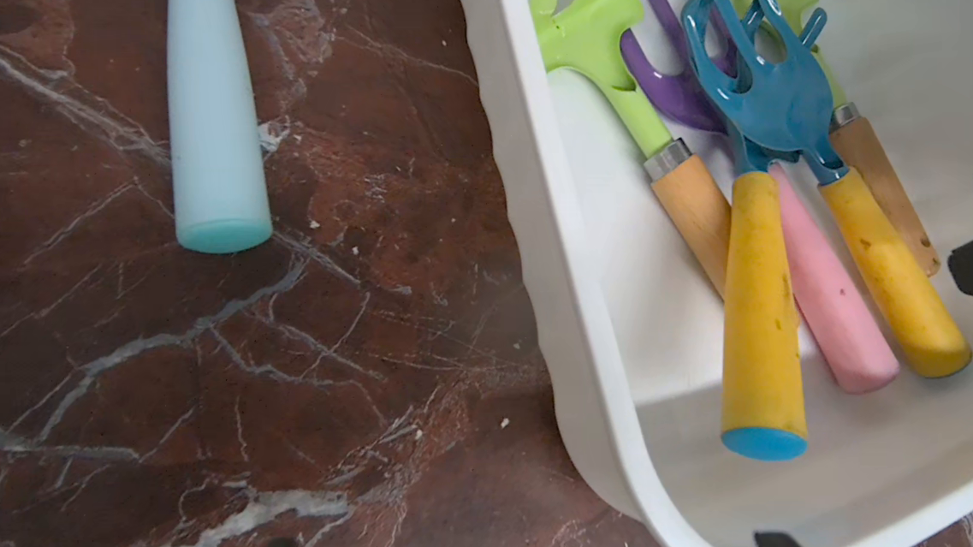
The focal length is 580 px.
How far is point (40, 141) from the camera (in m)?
0.170
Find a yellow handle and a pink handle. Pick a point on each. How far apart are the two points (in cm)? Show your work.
Yellow handle: pixel (934, 343), depth ≈ 26.3 cm
Pink handle: pixel (836, 315), depth ≈ 24.4 cm
Gap across the image ≈ 5.6 cm
Depth gap = 26.3 - 24.4 = 1.9 cm
Straight-line distance = √(gap across the image² + depth gap²) = √(5.6² + 1.9²) = 5.9 cm
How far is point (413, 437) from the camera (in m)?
0.190
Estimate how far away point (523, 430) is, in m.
0.205
